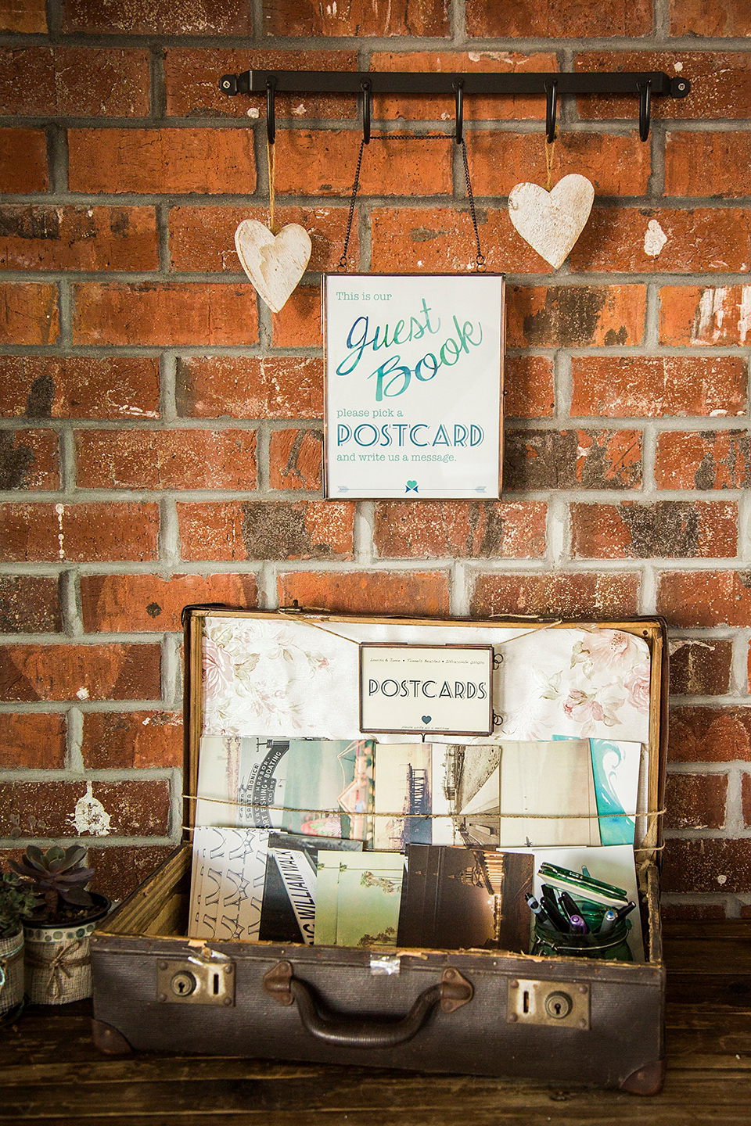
From the image, the width of the white sign card at (415, 384) is estimated at 7.7 inches.
Depth comparison of the brick at (218, 61) and the vintage brown suitcase: the farther is the brick.
Comparing the real dimensions of the open suitcase lid and the brick at (218, 61), the bigger is the open suitcase lid.
The vintage brown suitcase has a width of 20.7 inches.
Seen from the camera, the open suitcase lid lies at a depth of 43.5 inches.
